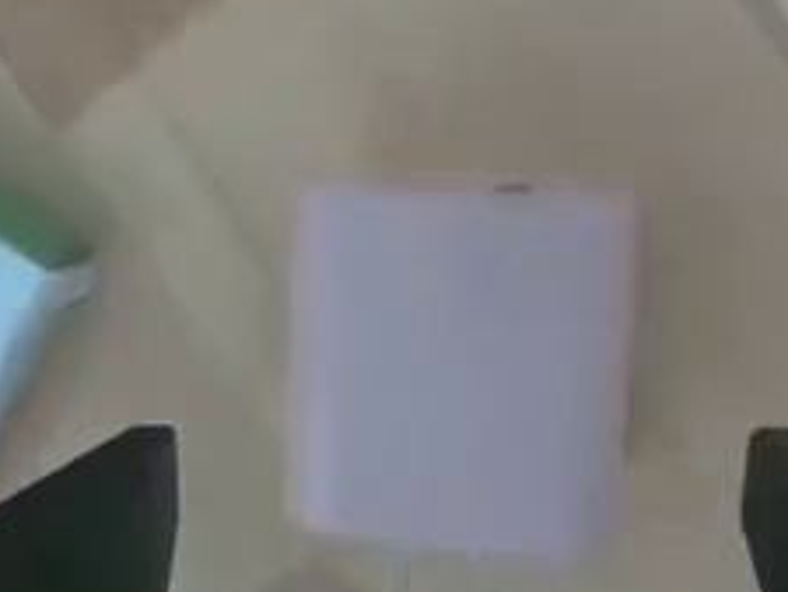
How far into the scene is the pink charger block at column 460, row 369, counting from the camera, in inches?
Approx. 5.4 inches.
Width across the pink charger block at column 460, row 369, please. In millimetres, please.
Approx. 42 millimetres.
